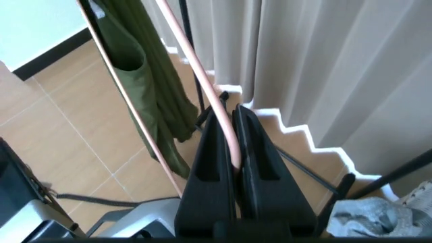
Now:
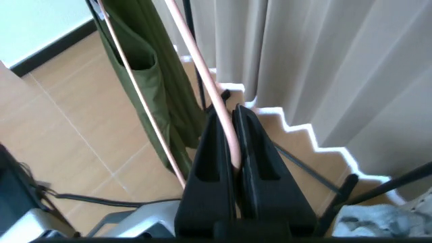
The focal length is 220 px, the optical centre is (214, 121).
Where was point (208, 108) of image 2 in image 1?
[207, 109]
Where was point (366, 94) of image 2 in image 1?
[359, 94]
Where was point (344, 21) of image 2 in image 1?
[335, 22]
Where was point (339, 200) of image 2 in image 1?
[335, 199]
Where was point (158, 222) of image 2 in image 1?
[156, 220]
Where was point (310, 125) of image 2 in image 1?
[306, 126]
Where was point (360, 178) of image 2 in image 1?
[356, 178]
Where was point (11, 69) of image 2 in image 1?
[15, 73]
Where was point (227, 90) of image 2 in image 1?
[225, 92]
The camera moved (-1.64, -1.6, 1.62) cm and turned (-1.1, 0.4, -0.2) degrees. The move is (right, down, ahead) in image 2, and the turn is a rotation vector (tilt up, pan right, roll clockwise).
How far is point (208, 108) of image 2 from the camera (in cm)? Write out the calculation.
In image 1: (207, 109)
Lens distortion: small
Corrected for the turn = (207, 109) rotated by (1.1, -0.4, 0.2) degrees = (206, 105)
Disparity in y = 105 - 108 = -3 px, too small to triangulate
Depth by eye ≈ 118.7 cm
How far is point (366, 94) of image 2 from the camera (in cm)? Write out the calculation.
In image 1: (359, 94)
Lens distortion: small
Corrected for the turn = (359, 94) rotated by (1.1, -0.4, 0.2) degrees = (357, 90)
Disparity in x = 357 - 366 = -9 px, too small to triangulate
Depth by eye ≈ 72.3 cm
